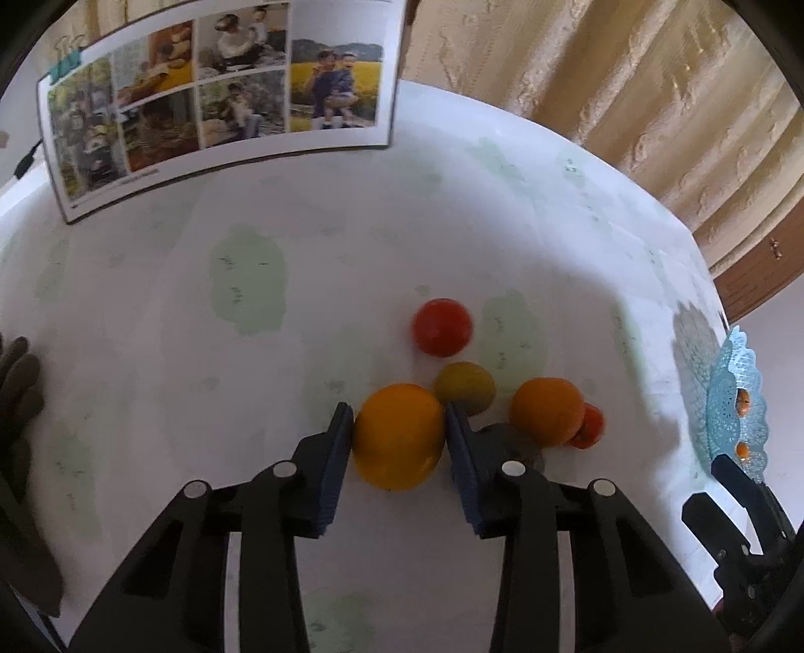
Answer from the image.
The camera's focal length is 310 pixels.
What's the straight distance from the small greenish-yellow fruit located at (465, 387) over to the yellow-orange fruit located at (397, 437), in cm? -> approx. 4.2 centimeters
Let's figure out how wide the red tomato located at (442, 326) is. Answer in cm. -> approx. 3.1 centimeters
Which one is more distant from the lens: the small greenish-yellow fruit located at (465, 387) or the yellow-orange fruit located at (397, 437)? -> the small greenish-yellow fruit
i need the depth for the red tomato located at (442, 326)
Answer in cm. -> approx. 14.4 centimeters
